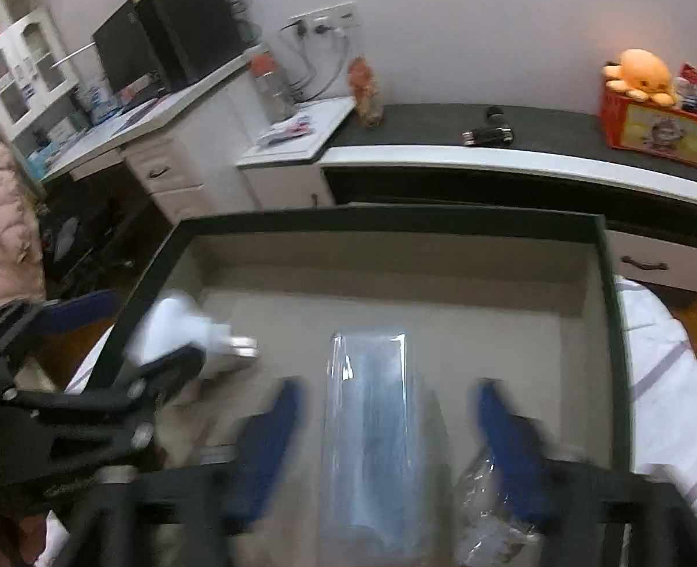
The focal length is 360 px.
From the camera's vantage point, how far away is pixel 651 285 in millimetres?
762

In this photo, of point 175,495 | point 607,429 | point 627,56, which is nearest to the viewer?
point 175,495

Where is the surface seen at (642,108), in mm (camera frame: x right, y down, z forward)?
(700, -445, 567)

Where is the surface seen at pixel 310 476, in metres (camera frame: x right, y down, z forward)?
(-0.021, 0.096, 0.161)

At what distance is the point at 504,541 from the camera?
103 mm

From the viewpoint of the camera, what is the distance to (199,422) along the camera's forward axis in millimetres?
198

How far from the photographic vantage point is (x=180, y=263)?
0.825 ft

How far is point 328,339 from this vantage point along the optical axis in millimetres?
209

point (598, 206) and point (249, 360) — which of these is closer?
point (249, 360)

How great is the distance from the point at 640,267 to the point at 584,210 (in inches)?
10.12

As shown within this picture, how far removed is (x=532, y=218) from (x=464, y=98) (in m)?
1.033

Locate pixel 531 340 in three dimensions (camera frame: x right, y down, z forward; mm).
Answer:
(97, 30, 170)

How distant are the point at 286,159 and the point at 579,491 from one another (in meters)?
1.032

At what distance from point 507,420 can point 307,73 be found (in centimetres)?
130.2

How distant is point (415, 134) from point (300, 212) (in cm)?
83.8

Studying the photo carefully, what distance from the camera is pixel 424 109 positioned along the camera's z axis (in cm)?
101.3

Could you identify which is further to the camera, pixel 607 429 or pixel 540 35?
pixel 540 35

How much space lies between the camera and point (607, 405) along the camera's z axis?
0.339ft

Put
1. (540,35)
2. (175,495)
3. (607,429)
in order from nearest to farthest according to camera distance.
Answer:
(175,495)
(607,429)
(540,35)

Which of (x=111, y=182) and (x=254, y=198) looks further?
(x=111, y=182)

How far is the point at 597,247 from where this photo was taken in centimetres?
14.1

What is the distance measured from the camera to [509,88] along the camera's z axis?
0.891m

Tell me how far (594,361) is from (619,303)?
0.032 m
